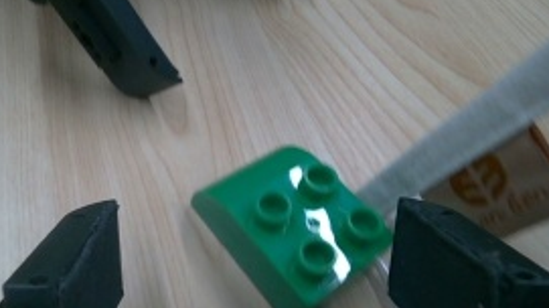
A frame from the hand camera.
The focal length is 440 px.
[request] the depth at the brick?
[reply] 11.1 centimeters.
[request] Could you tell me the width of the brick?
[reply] 3.6 centimeters.
